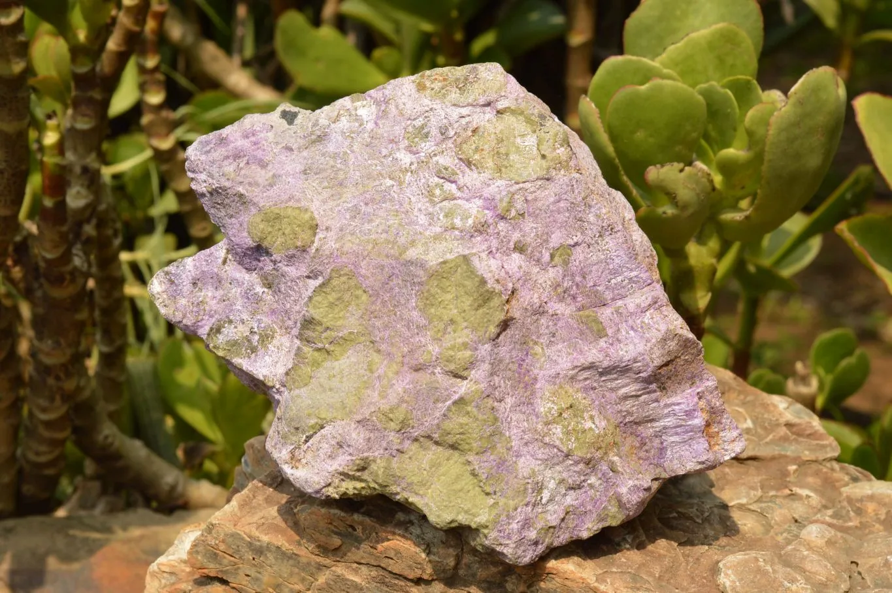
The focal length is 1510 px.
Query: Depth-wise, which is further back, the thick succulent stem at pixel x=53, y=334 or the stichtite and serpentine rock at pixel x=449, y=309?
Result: thick succulent stem
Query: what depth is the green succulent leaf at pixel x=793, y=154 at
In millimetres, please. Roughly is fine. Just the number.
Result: 562
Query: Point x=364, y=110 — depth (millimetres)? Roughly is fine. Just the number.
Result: 534
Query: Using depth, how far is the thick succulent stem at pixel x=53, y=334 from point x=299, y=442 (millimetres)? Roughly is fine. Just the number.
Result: 189
